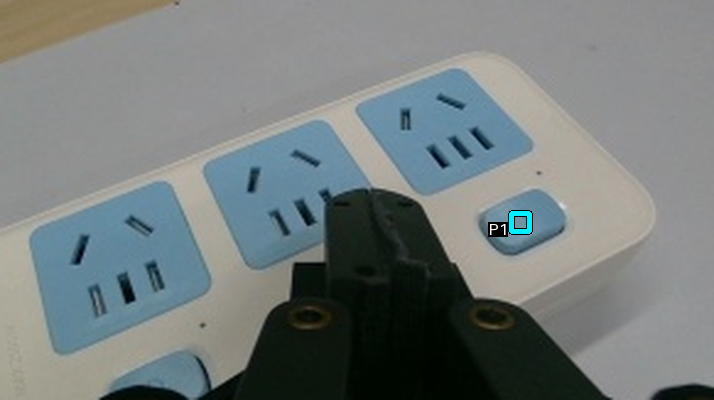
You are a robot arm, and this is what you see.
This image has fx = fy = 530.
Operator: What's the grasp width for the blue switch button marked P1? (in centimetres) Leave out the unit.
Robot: 1.2
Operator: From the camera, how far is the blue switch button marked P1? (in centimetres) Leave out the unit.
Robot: 11.6
